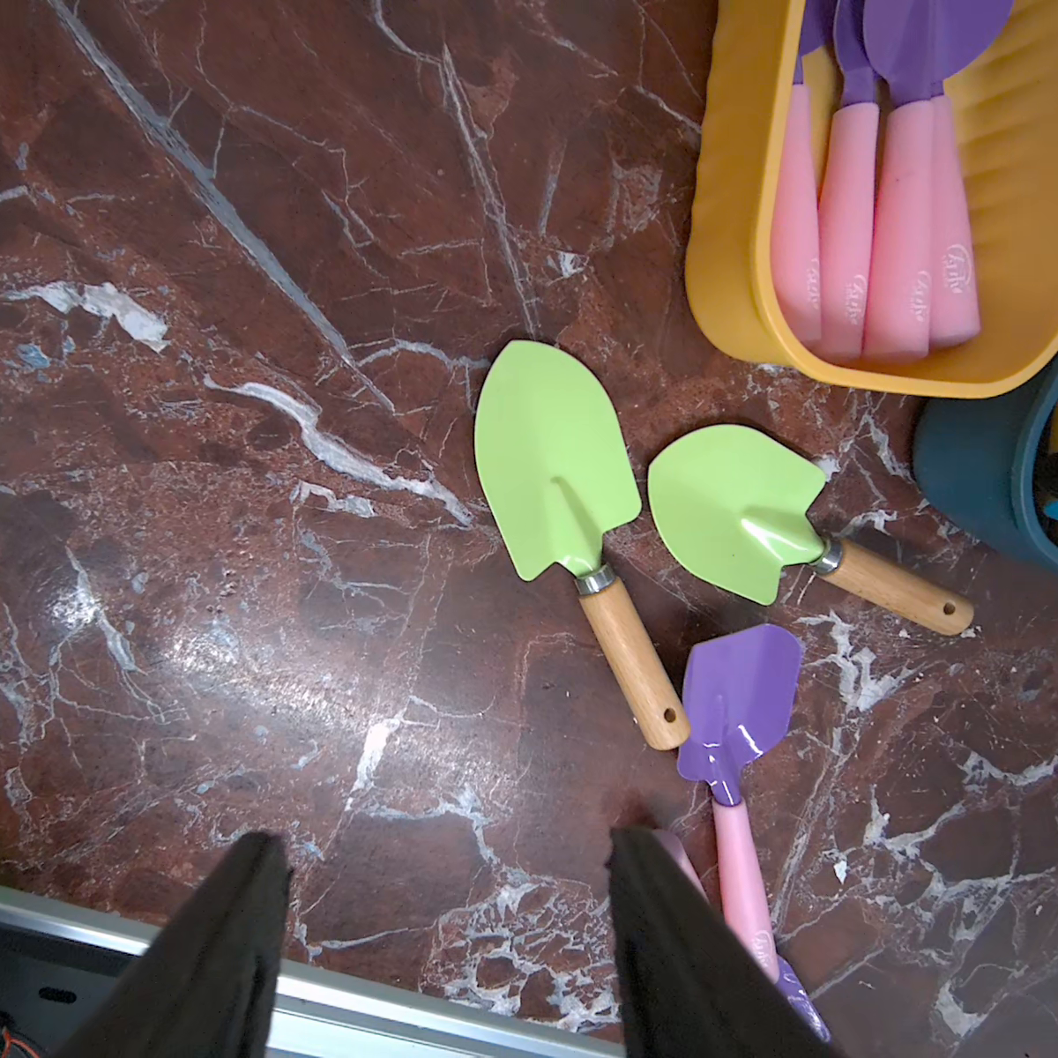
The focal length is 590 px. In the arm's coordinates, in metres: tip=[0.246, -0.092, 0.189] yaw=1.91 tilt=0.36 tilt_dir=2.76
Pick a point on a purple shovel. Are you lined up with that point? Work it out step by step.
Purple shovel: pixel (744, 670)
Going straight down, the gripper lands at: (346, 563)
Offset right in the image ≈ 0.200 m
Offset up in the image ≈ -0.062 m
Image right, in the arm's axes = (cos(yaw), sin(yaw)) = (cos(1.91), sin(1.91)) = (-0.333, 0.943)
Image up, in the arm's axes = (-sin(yaw), cos(yaw)) = (-0.943, -0.333)
Move = offset right × image right + offset up × image up = 0.200 × (-0.333, 0.943) + (-0.062) × (-0.943, -0.333) = (-0.008, 0.209) m
Goal = tip + move = (0.246, -0.092) + (-0.008, 0.209) = (0.238, 0.117) m
Length of the move = √((-0.008)² + 0.209²) = 0.209 m
Lined up (within 0.02 m)? 0.209 ≥ 0.02, so no
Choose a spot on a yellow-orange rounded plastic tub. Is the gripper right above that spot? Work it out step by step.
Yellow-orange rounded plastic tub: pixel (1050, 93)
Going straight down, the gripper lands at: (346, 563)
Offset right in the image ≈ 0.302 m
Offset up in the image ≈ 0.187 m
Image right, in the arm's axes = (cos(yaw), sin(yaw)) = (cos(1.91), sin(1.91)) = (-0.333, 0.943)
Image up, in the arm's axes = (-sin(yaw), cos(yaw)) = (-0.943, -0.333)
Move = offset right × image right + offset up × image up = 0.302 × (-0.333, 0.943) + 0.187 × (-0.943, -0.333) = (-0.277, 0.223) m
Goal = tip + move = (0.246, -0.092) + (-0.277, 0.223) = (-0.031, 0.131) m
Length of the move = √((-0.277)² + 0.223²) = 0.356 m
Lined up (within 0.02 m)? 0.356 ≥ 0.02, so no
